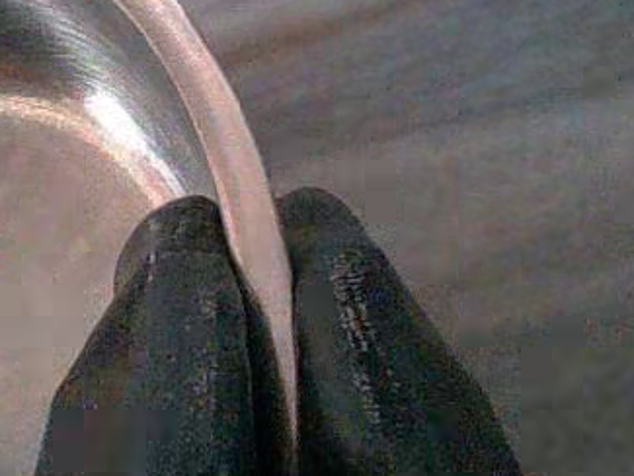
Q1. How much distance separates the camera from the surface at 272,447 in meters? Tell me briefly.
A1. Maybe 0.069 metres.

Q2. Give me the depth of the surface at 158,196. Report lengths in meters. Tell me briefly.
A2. I'd say 0.122 metres.

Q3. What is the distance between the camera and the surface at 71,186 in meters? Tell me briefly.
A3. I'd say 0.130 metres.

